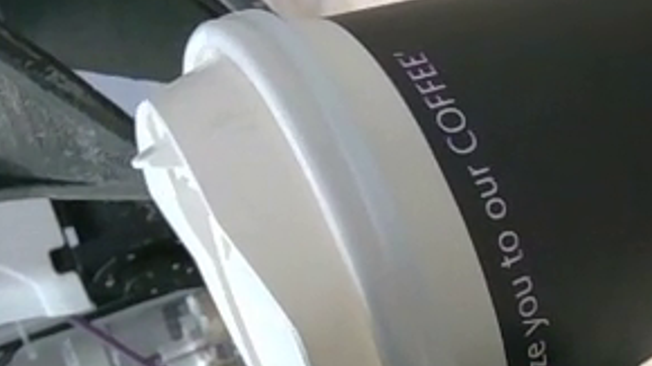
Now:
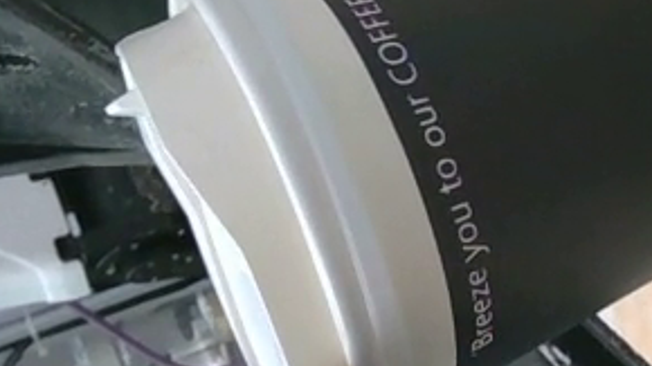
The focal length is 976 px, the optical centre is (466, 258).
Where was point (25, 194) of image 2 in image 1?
[20, 208]
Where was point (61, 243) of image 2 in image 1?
[56, 255]
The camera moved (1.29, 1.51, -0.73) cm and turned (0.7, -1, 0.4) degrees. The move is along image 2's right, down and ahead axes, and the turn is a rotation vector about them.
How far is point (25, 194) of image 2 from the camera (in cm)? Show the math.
In image 1: (20, 208)
Lens distortion: small
With the camera's turn undone = (20, 208) rotated by (-0.7, 1, -0.4) degrees = (40, 223)
Shift in y = 223 - 194 = 29 px
Pixels from centre = 223 - 258 = -35 px
Depth = (focal length × move down - pixels from centre × move ahead) / shift = (976 × 1.51 - (-35) × (-0.73)) / 29 = (1473.76 - 25.55) / 29 = 1448.21 / 29 = 49.9 cm
